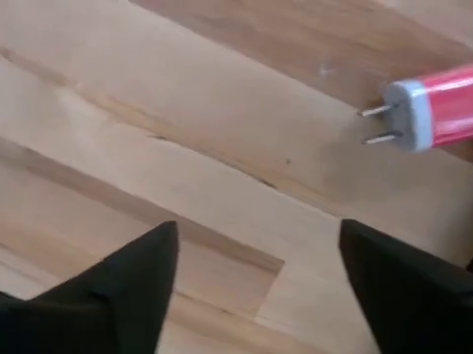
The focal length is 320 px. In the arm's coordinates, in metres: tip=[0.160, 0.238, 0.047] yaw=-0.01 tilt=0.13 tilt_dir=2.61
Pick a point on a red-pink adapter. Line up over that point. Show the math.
Red-pink adapter: pixel (446, 106)
Going straight down, the gripper lands at: (267, 179)
Gap right in the image: about 0.069 m
Gap up in the image: about 0.040 m
Image right, in the arm's axes = (cos(yaw), sin(yaw)) = (cos(-0.01), sin(-0.01)) = (1.000, -0.010)
Image up, in the arm's axes = (-sin(yaw), cos(yaw)) = (0.010, 1.000)
Move = gap right * image right + gap up * image up = 0.069 * (1.000, -0.010) + 0.040 * (0.010, 1.000) = (0.069, 0.039) m
New position = tip + move = (0.160, 0.238) + (0.069, 0.039) = (0.229, 0.277) m
Length of the move = sqrt(0.069^2 + 0.039^2) = 0.079 m
Already lined up (within 0.02 m)? 0.079 >= 0.02, so no
